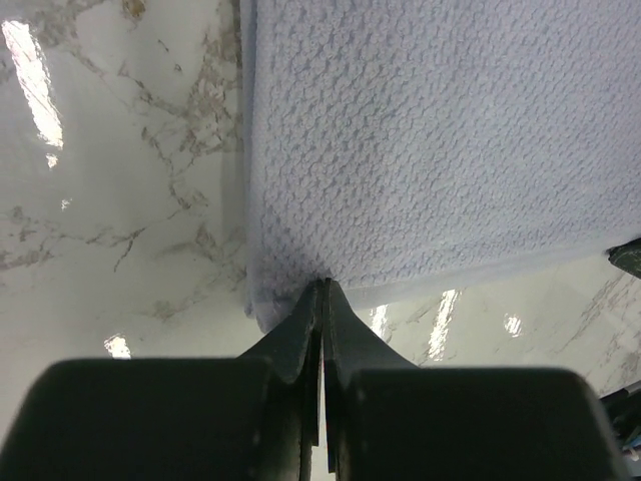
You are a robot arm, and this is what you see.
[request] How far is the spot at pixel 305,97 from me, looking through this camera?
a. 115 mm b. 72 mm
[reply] a
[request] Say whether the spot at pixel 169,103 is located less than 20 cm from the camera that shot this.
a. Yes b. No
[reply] a
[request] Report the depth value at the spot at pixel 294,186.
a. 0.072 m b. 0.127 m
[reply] b
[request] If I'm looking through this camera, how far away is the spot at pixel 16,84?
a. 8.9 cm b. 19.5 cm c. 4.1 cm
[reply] a
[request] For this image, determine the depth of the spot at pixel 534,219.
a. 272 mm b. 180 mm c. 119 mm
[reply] b
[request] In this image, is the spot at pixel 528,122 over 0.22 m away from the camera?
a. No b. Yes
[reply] a
